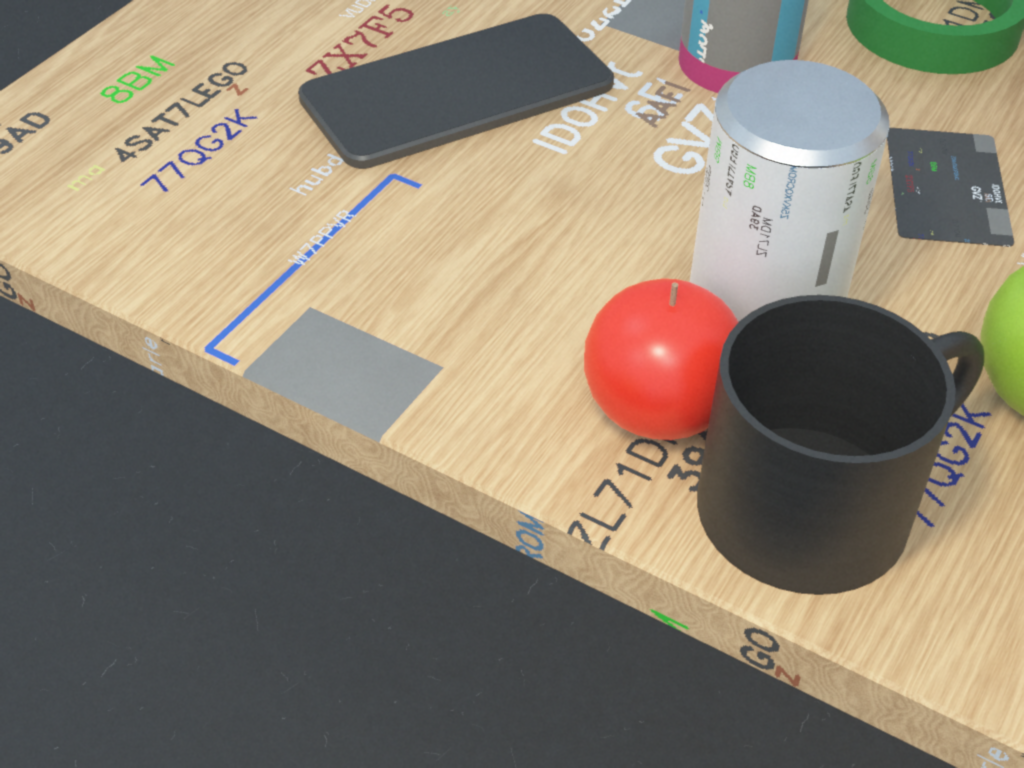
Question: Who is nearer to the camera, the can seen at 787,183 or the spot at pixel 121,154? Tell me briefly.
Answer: The can seen at 787,183, it seems.

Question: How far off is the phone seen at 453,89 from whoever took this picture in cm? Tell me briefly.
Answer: Close to 75.7 centimeters.

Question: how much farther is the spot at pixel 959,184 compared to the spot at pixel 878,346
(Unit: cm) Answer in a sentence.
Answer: The spot at pixel 959,184 is 16.3 centimeters farther back.

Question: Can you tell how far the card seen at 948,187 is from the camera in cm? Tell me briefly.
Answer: About 72.1 centimeters.

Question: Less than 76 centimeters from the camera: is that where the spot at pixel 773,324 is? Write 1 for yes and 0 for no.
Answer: 1

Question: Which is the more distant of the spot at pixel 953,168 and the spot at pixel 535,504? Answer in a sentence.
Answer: That's the spot at pixel 953,168.

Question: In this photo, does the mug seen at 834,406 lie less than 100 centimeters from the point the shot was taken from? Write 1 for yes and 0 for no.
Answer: 1

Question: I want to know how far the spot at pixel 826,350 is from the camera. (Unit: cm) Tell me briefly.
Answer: Close to 57.2 centimeters.

